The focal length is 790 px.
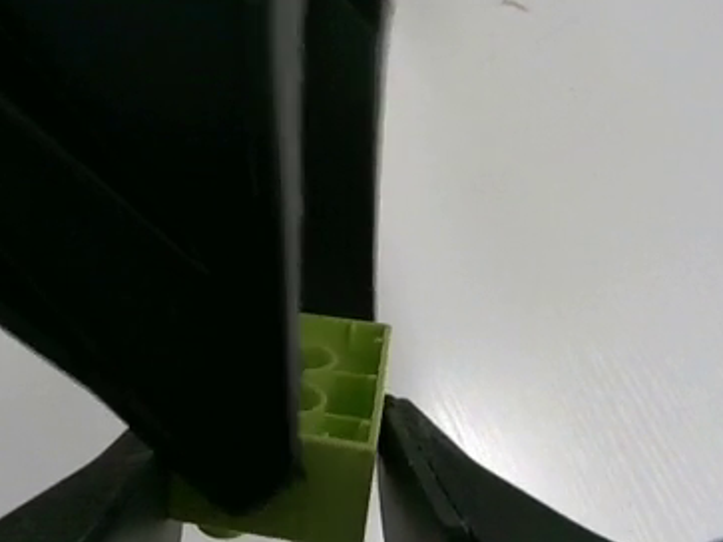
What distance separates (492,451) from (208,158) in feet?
0.951

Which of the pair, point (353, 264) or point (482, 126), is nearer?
point (353, 264)

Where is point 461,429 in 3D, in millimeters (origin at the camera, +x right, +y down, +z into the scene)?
(44, 72, 358)

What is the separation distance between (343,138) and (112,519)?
3.85 inches

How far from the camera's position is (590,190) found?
372 millimetres

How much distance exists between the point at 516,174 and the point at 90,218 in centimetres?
30.0

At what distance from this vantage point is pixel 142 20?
8.8 centimetres

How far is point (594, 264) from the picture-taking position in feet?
1.205

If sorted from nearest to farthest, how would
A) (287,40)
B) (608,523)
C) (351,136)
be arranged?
(287,40) < (351,136) < (608,523)

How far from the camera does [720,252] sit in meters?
0.367

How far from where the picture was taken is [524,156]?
0.375m

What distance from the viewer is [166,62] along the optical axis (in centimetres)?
9.0

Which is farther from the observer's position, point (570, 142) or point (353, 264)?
point (570, 142)

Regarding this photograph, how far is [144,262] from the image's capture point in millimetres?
98

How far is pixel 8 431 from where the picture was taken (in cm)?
36.0

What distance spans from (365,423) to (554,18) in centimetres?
31.1

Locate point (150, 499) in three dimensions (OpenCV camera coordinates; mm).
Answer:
(-25, 27, 91)

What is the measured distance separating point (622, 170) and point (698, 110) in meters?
0.045

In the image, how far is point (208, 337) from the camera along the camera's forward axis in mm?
101

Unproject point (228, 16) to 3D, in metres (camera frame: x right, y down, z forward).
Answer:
(-0.015, -0.028, 0.087)

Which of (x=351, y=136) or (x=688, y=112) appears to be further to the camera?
(x=688, y=112)

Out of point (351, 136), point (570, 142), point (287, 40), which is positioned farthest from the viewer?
point (570, 142)
